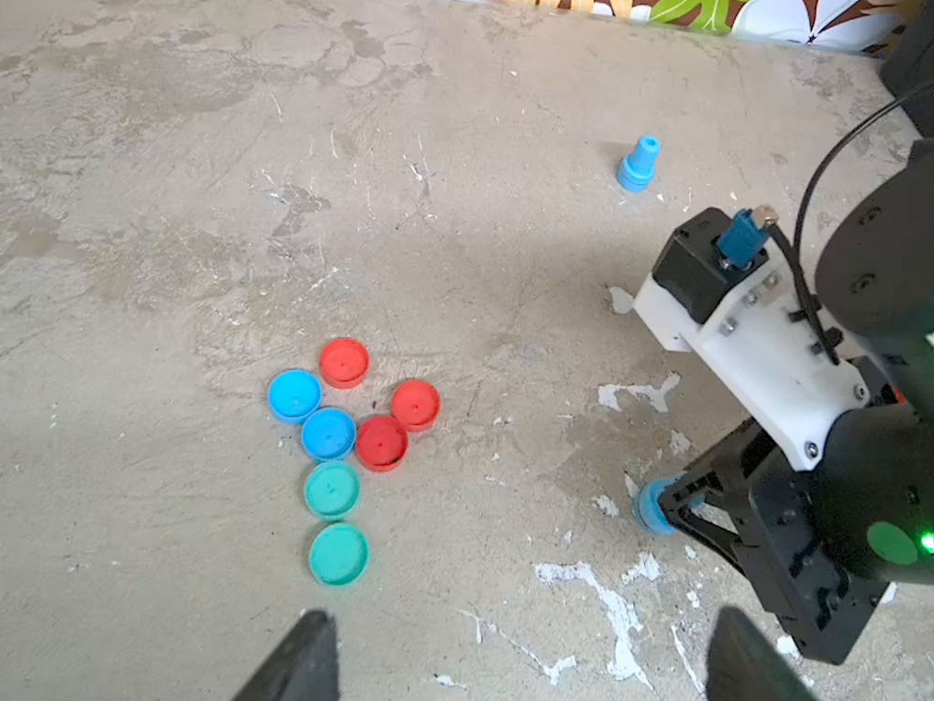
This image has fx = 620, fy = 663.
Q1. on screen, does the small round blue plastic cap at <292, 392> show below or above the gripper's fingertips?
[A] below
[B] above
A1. B

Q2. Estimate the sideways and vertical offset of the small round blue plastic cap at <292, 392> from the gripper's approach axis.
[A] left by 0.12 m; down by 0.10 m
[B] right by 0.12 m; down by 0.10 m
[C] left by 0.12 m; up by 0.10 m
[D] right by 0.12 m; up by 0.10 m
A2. A

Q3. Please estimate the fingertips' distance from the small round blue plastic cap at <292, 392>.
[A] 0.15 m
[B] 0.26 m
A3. B

